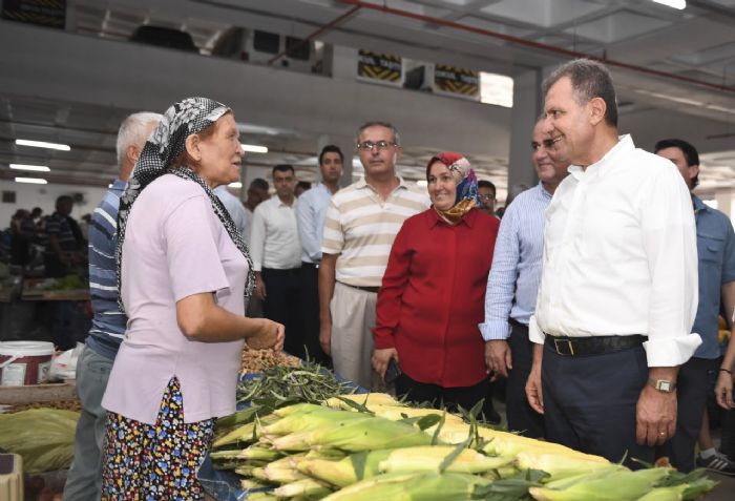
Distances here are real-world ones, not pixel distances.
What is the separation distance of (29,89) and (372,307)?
7.37 metres

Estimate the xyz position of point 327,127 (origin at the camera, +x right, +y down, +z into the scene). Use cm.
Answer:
(-66, -200, 1106)

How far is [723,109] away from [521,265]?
33.1ft

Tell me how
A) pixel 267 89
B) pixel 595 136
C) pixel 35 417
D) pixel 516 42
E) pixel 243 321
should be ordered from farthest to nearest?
pixel 267 89, pixel 516 42, pixel 35 417, pixel 595 136, pixel 243 321

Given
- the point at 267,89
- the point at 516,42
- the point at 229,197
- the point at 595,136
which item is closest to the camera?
the point at 595,136

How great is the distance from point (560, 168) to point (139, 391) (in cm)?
176

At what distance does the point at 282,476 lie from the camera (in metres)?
1.29

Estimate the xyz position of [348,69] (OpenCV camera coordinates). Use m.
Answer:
(-0.32, -3.02, 11.35)

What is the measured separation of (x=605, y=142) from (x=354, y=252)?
1.69 meters

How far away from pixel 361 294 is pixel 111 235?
1.46 meters

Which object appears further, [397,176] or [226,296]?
[397,176]

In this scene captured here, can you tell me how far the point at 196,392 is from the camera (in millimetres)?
1633

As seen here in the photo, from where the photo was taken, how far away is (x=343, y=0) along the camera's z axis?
6.26 metres

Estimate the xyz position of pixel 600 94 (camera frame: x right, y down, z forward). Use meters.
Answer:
(0.64, -0.43, 1.86)

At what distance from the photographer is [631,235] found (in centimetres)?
181

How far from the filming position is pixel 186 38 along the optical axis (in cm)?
1034

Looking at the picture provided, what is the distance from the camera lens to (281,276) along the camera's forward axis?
594cm

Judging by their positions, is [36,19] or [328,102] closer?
[36,19]

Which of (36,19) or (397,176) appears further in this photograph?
(36,19)

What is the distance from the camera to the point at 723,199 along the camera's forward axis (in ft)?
68.2

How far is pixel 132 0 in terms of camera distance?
21.6ft

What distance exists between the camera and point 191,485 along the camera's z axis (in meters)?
1.63

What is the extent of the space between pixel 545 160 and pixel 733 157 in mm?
13042
